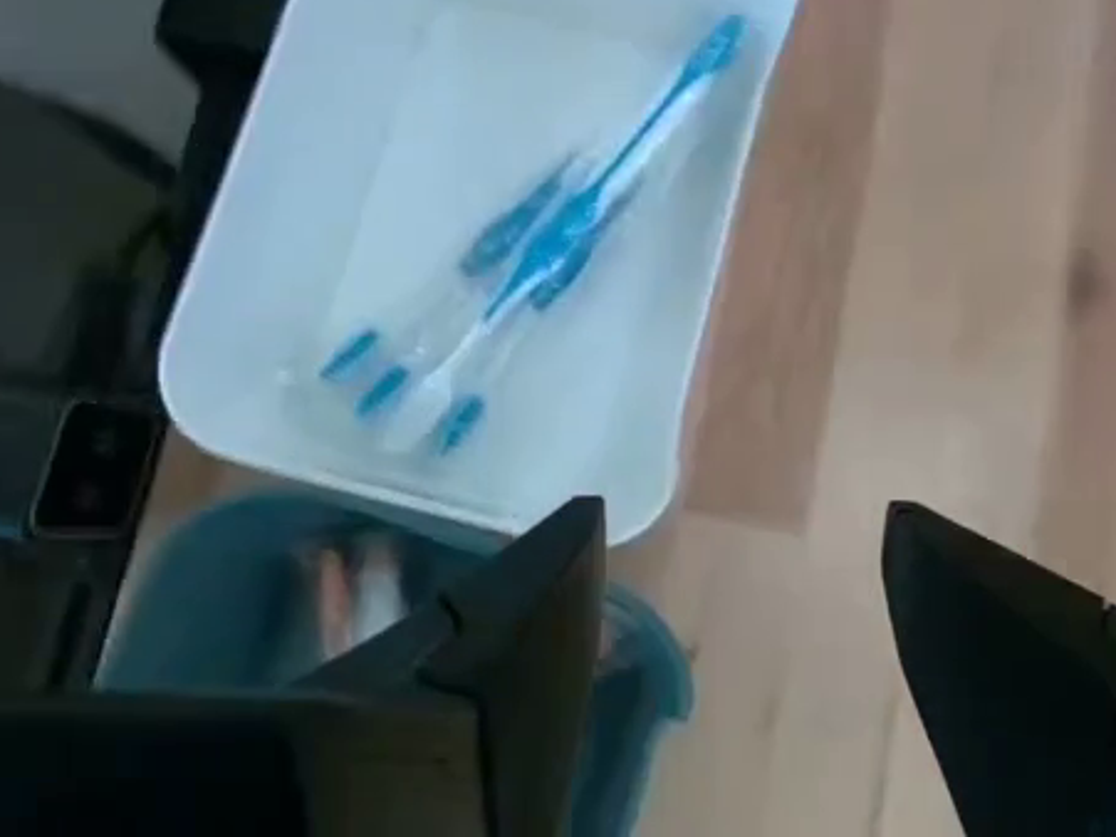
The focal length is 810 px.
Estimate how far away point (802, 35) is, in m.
0.318
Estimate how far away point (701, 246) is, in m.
0.299
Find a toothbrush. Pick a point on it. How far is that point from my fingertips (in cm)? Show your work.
Where the fingertips would meet: at (747, 533), depth ~ 10.9 cm
Toothbrush: at (580, 221), depth ~ 26.6 cm
Forward = object depth - fingertip depth = 26.6 - 10.9 = 15.7 cm
Right of the fingertips ~ -4.0 cm
Down from the fingertips ~ -7.6 cm
Total distance = sqrt(forward**2 + right**2 + down**2) = sqrt(15.7**2 + (-4.0)**2 + (-7.6)**2) = 17.9 cm
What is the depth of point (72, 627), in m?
0.265
